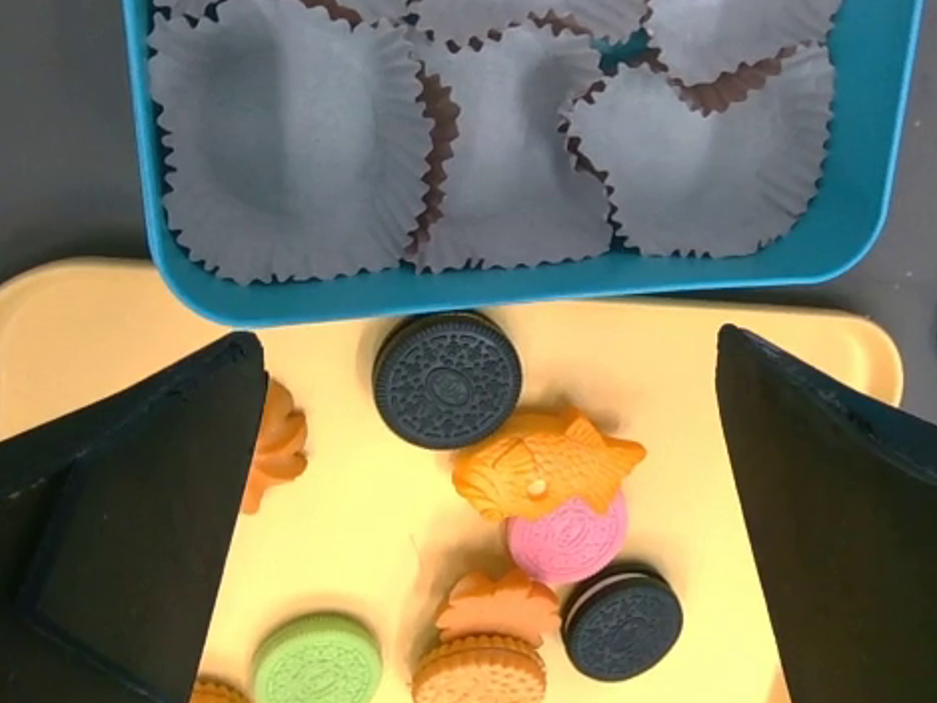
Prompt: Ranking the objects by how close they appear to the image's bottom edge, closest first, does the scalloped orange cookie located at (514, 606) rank above the black cookie located at (446, 370)?
Response: Yes

Prompt: Reading the picture upward from its lower edge, which comes last, the scalloped orange cookie located at (514, 606) or the black cookie located at (446, 370)?
Response: The black cookie

